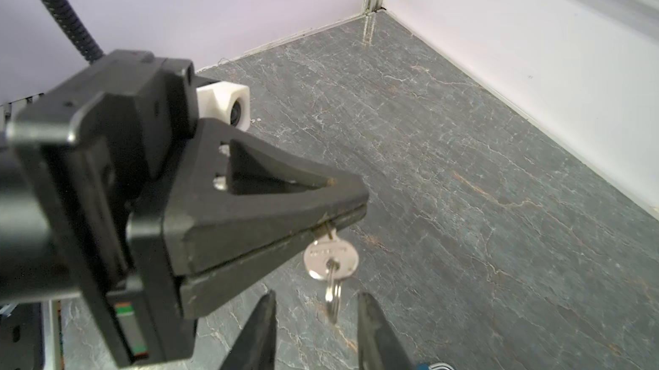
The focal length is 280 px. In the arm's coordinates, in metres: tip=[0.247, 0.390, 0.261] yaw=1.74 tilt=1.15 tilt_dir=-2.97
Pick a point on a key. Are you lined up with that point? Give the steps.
Key: pixel (331, 261)
Spot straight below the gripper: (310, 367)
Offset right in the picture ~ 0.007 m
Offset up in the picture ~ 0.017 m
Picture right, in the arm's axes = (cos(yaw), sin(yaw)) = (cos(1.74), sin(1.74)) = (-0.168, 0.986)
Picture up, in the arm's axes = (-sin(yaw), cos(yaw)) = (-0.986, -0.168)
Move = offset right * picture right + offset up * picture up = 0.007 * (-0.168, 0.986) + 0.017 * (-0.986, -0.168) = (-0.018, 0.004) m
Target = tip + move = (0.247, 0.390) + (-0.018, 0.004) = (0.229, 0.394) m
Distance to move = sqrt((-0.018)**2 + 0.004**2) = 0.018 m
Lined up (within 0.02 m)? 0.018 < 0.02, so yes
